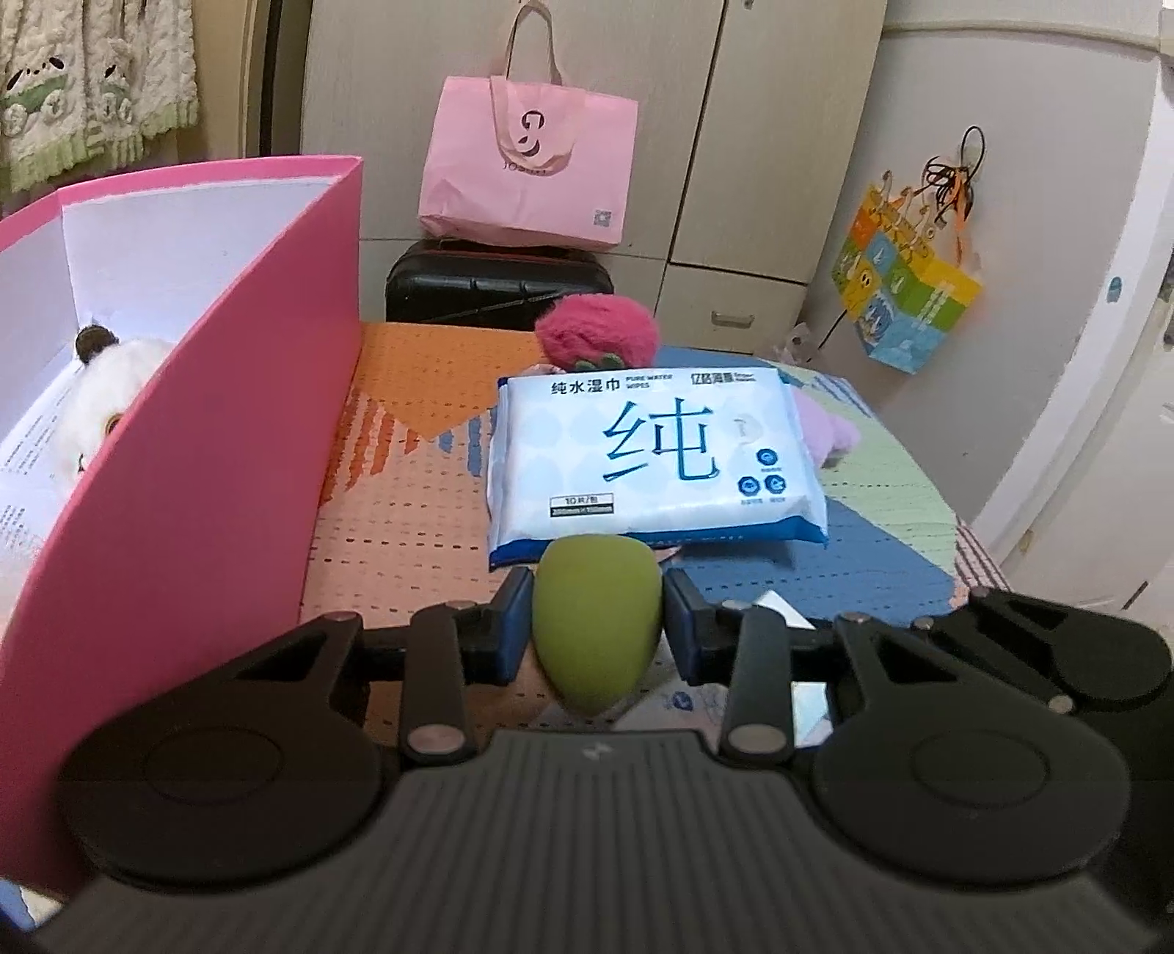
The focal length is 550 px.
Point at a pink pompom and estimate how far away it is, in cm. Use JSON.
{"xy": [585, 326], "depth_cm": 24.2}
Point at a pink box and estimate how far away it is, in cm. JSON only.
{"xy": [173, 561], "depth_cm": 6.9}
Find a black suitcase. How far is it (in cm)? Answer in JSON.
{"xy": [446, 279], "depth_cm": 75.0}
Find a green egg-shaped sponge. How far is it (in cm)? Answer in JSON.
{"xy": [596, 588], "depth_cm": 13.9}
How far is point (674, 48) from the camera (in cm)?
74.9
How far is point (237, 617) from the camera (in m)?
0.097
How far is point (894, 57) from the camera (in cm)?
77.1
